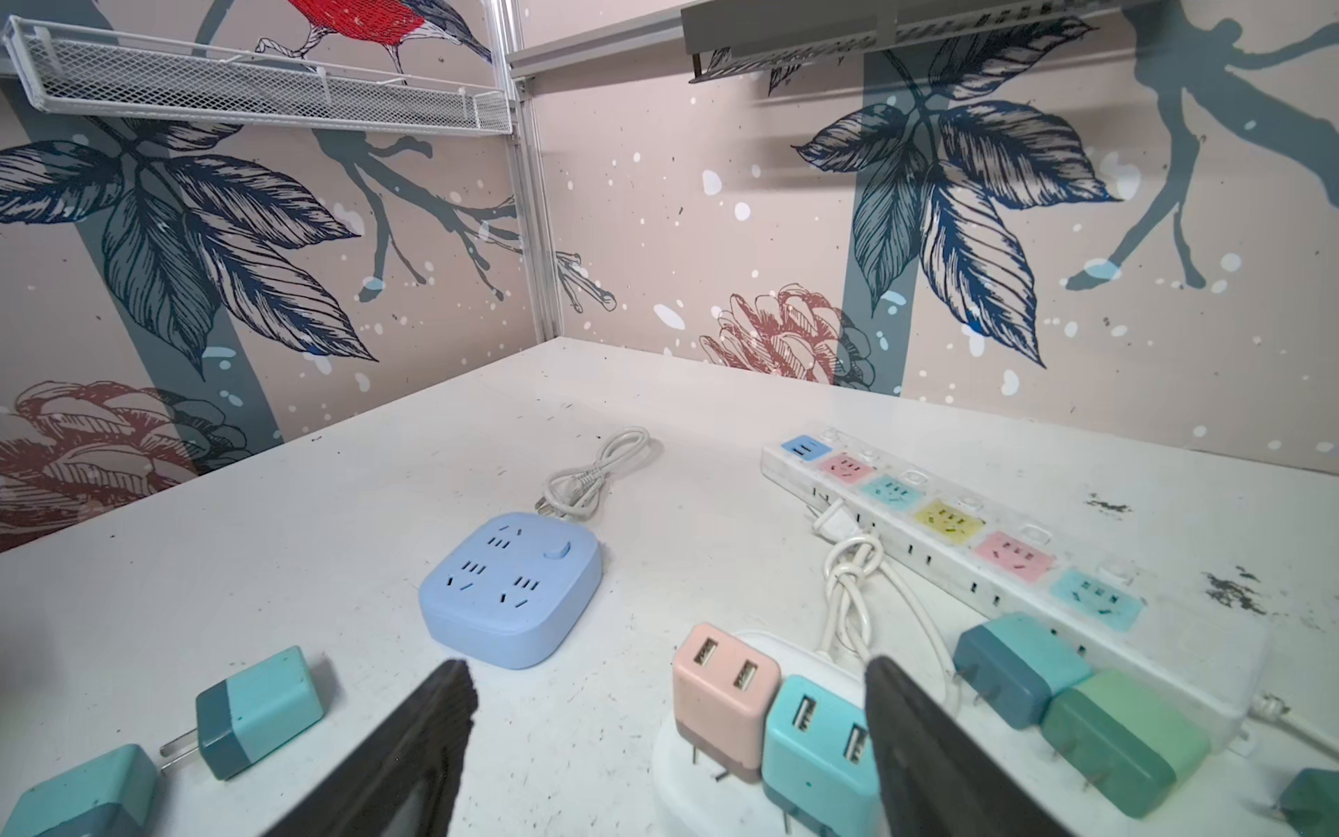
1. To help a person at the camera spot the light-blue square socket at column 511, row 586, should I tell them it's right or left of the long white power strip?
Left.
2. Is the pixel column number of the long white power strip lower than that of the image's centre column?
No.
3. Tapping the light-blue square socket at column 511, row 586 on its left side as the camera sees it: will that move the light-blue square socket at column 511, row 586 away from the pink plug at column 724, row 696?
No.
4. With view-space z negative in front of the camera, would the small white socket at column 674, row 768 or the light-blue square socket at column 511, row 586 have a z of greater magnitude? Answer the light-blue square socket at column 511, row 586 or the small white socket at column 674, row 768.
The light-blue square socket.
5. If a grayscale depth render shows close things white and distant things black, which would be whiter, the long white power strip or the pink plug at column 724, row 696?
The pink plug.
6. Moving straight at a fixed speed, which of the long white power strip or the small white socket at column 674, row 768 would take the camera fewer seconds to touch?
The small white socket.
